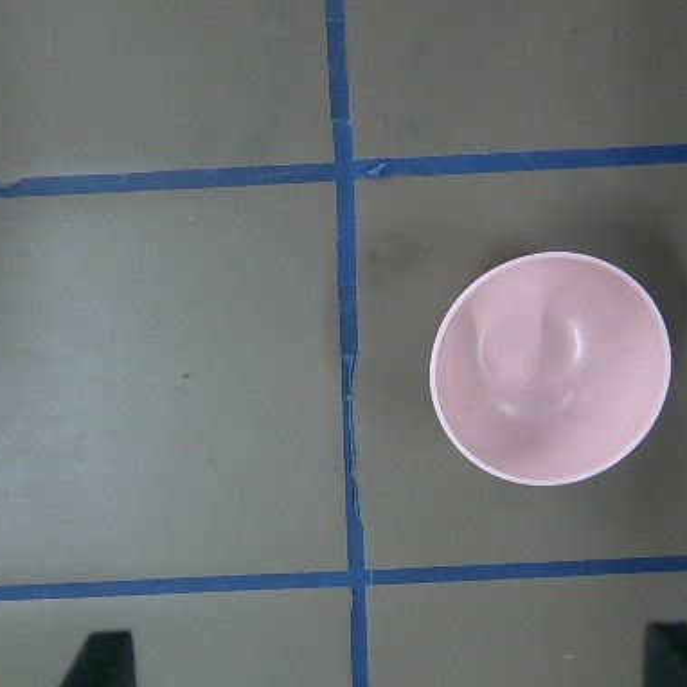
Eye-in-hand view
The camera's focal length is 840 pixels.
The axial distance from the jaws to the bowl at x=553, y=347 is 308 millimetres.
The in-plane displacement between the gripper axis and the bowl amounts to 113 millimetres right and 25 millimetres up.
